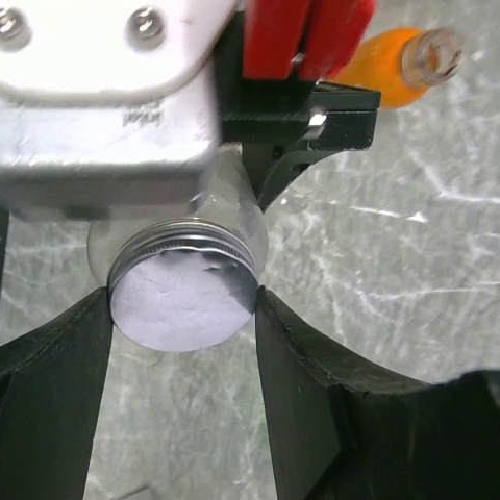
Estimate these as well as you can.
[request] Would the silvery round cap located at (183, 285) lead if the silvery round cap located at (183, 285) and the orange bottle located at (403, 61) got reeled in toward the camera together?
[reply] Yes.
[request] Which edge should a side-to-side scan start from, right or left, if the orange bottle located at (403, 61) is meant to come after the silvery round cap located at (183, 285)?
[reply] Left.
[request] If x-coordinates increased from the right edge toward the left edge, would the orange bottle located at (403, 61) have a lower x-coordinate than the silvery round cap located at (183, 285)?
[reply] Yes.
